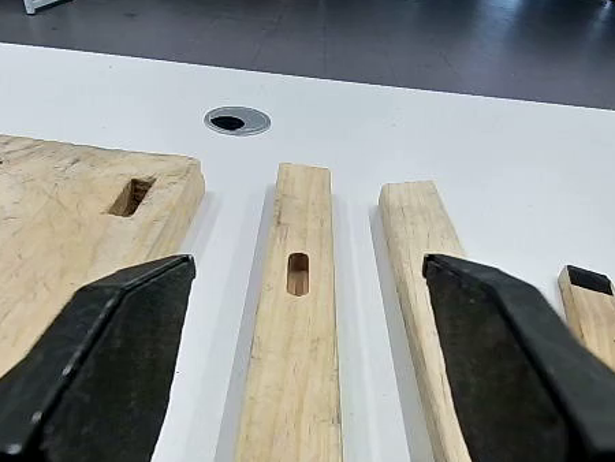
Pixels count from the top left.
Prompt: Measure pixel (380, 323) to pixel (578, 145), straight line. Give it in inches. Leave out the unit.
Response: 12.8

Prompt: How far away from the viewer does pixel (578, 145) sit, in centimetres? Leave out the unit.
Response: 40.3

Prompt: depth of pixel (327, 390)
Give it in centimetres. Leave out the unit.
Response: 15.2

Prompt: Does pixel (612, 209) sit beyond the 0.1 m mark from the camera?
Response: yes

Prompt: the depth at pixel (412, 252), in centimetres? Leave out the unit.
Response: 22.3

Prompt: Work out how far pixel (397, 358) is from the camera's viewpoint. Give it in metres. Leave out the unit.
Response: 0.193

